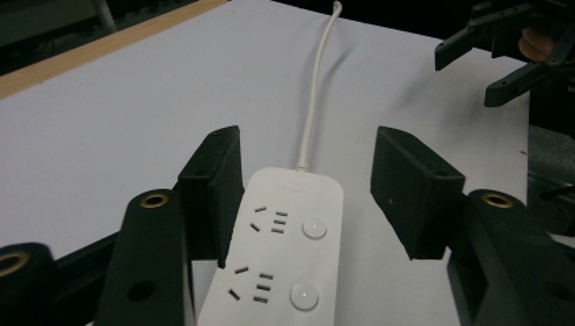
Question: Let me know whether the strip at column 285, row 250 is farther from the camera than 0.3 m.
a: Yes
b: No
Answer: b

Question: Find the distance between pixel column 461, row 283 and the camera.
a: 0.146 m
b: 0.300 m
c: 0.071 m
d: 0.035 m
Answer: c

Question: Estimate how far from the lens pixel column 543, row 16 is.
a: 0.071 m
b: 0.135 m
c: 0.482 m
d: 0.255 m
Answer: d

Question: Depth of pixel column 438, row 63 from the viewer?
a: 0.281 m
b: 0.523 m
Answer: a

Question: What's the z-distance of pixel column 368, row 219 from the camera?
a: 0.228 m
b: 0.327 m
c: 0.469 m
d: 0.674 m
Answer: a

